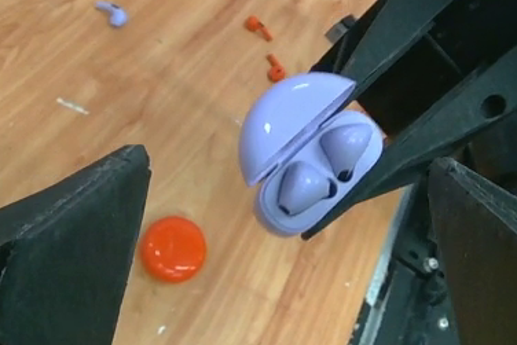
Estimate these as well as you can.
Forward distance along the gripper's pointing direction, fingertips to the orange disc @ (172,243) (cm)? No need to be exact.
9 cm or so.
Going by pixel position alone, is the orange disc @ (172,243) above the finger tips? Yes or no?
No.
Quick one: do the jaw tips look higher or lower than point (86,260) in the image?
The jaw tips are higher in the image.
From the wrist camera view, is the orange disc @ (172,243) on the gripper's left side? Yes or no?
yes
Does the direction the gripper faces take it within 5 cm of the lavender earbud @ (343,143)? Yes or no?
yes
